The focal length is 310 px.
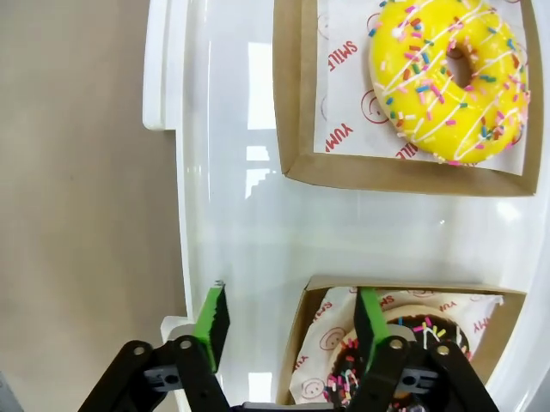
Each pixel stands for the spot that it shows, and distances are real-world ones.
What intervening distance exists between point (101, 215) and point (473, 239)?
0.229 m

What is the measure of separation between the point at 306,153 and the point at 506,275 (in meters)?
0.163

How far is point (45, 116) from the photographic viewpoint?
156 millimetres

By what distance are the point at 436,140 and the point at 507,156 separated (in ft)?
0.194

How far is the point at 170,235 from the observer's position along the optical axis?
17.4 centimetres

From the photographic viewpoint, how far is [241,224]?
0.535 ft

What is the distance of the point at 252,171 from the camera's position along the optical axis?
0.157 metres

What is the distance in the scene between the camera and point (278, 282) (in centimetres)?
17.1

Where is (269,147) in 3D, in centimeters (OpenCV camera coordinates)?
(-0.3, -3.3, 15.4)

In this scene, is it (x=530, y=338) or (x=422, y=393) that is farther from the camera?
(x=530, y=338)

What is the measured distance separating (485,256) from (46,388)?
1.300 feet

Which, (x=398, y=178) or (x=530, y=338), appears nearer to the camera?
(x=398, y=178)

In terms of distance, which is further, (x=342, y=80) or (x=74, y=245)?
(x=74, y=245)

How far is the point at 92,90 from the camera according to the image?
15.3 centimetres

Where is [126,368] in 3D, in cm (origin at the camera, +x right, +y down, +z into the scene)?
(-4.8, 5.0, 8.5)

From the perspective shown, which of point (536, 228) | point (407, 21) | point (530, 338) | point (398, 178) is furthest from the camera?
point (530, 338)

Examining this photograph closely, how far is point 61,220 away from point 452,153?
23.1cm

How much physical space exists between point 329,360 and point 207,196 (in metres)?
0.123

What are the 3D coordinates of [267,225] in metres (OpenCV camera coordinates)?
(-0.004, 0.006, 0.163)

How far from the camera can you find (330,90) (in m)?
0.146

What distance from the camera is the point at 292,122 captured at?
0.140 metres

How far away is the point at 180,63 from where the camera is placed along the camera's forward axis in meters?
0.130

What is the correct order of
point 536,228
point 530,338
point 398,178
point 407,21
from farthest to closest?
point 530,338, point 536,228, point 398,178, point 407,21
